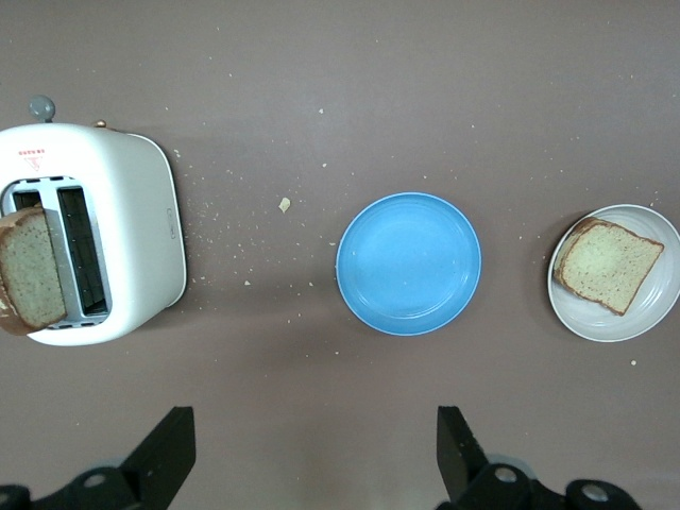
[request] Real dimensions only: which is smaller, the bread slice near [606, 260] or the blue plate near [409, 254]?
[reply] bread slice
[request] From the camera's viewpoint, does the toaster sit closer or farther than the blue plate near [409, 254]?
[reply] closer
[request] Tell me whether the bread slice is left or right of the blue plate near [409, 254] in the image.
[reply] right
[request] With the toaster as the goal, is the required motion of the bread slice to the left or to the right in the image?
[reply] left
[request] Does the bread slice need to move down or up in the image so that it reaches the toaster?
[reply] up
